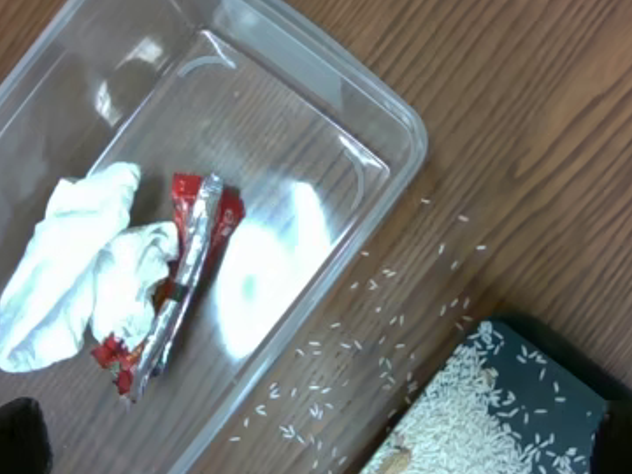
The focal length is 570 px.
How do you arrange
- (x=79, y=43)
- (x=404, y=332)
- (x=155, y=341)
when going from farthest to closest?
(x=404, y=332), (x=155, y=341), (x=79, y=43)

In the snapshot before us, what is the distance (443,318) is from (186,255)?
0.514ft

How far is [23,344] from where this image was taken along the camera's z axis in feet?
1.084

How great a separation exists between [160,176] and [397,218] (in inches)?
6.08

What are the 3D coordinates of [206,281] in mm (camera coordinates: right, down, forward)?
(-69, 28, 362)

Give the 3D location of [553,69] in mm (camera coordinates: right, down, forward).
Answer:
(146, -103, 344)

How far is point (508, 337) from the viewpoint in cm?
33.4

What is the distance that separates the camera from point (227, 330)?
0.359m

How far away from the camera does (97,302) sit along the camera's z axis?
32.4 cm

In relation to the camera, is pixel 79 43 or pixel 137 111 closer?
pixel 79 43

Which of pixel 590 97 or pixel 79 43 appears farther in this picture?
pixel 590 97

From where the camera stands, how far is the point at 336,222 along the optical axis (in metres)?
0.355

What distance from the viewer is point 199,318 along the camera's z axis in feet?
1.187

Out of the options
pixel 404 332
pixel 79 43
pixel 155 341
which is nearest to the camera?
pixel 79 43

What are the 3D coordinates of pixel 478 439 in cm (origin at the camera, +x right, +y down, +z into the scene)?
(9.5, 11.8, 33.4)

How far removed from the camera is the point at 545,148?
13.49 inches

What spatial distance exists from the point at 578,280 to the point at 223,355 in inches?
8.67

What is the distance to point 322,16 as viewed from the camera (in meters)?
0.361

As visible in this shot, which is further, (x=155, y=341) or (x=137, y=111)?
(x=137, y=111)

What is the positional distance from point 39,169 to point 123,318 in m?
0.104

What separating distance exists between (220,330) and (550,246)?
0.683ft

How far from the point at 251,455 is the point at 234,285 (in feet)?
0.346

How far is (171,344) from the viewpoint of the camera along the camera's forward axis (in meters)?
0.329
